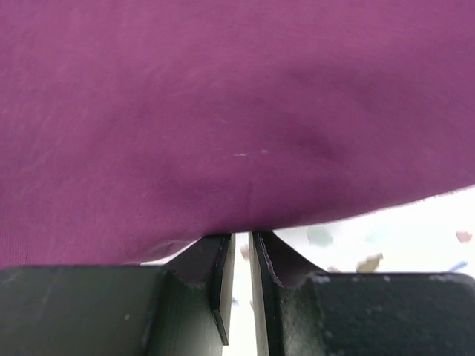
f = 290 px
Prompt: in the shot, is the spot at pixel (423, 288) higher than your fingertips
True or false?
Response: False

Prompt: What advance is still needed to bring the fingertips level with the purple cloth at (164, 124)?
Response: 28 millimeters

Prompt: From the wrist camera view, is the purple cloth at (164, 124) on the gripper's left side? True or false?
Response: True

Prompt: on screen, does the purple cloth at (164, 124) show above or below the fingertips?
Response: Above

